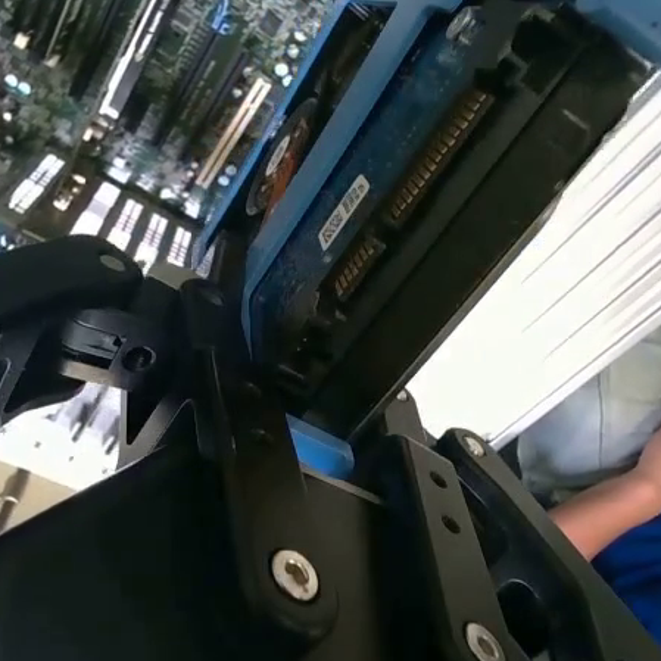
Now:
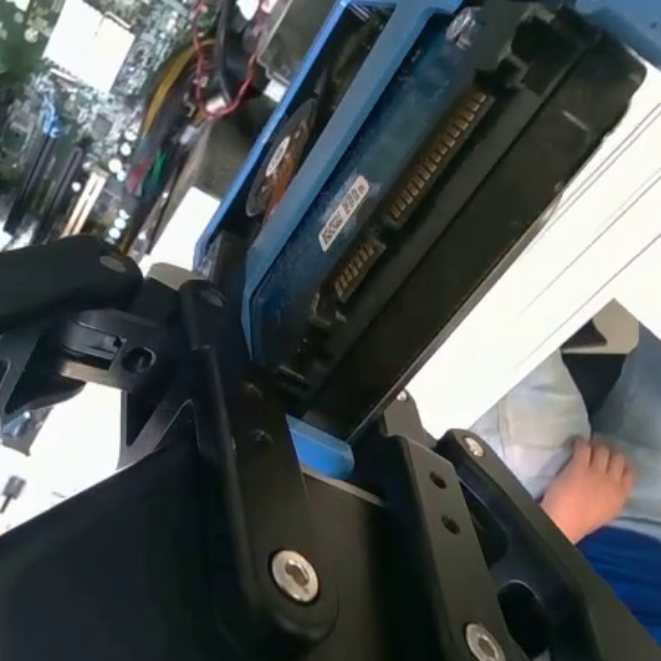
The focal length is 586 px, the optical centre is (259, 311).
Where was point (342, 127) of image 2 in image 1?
moved
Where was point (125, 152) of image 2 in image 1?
[293, 54]
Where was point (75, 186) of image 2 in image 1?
[236, 93]
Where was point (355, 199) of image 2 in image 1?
moved
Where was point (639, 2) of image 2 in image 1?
moved
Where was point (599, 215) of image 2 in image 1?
out of view
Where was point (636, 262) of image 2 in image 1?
out of view
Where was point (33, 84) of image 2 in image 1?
out of view
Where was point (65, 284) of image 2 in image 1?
on the gripper
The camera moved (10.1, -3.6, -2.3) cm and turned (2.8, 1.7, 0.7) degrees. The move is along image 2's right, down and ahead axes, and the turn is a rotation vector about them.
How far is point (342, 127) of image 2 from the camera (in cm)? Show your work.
Match in image 1: it moved, so can't triangulate
Depth by eye ≈ 12.6 cm
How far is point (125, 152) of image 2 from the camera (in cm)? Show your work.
Match in image 1: (293, 54)
Lens distortion: small
With the camera's turn undone = (293, 54) rotated by (-2.8, -1.7, -0.7) degrees = (272, 87)
Disparity in x = 272 - 125 = 147 px
Pixels from centre = 272 - 259 = 13 px
Depth = (focal length * move right - pixels from centre * move ahead) / disparity = (586 * 10.1 - 13 * (-2.3)) / 147 = (5918.6 - (-29.9)) / 147 = 5948.5 / 147 = 40.5 cm
